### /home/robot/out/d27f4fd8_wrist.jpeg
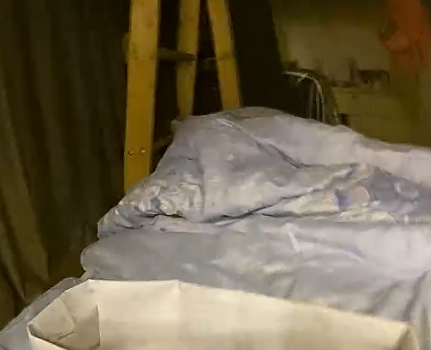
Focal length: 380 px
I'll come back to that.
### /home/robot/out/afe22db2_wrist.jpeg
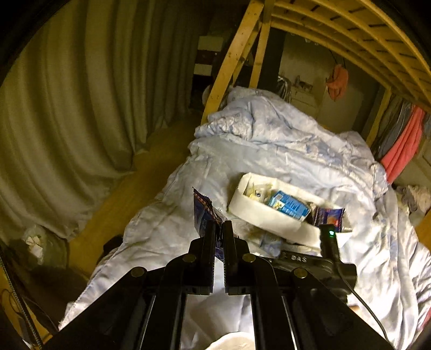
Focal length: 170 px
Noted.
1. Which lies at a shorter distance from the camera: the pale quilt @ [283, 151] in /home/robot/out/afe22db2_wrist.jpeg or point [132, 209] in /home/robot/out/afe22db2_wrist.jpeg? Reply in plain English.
The pale quilt @ [283, 151] in /home/robot/out/afe22db2_wrist.jpeg is nearer.
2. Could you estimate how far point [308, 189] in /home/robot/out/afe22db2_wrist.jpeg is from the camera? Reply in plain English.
The camera is 51.7 cm from point [308, 189] in /home/robot/out/afe22db2_wrist.jpeg.
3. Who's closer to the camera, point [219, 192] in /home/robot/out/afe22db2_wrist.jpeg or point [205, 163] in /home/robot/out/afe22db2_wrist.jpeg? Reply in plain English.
Going with point [219, 192] in /home/robot/out/afe22db2_wrist.jpeg.
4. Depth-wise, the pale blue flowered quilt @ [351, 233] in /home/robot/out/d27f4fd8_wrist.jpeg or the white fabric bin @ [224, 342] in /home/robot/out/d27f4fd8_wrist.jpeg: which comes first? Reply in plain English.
I'd say the white fabric bin.
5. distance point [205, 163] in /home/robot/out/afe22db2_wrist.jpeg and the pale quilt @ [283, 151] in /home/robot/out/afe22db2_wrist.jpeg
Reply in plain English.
It comes to 31.1 cm.
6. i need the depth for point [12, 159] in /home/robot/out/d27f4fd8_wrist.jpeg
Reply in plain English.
Estimated at 118.9 cm.
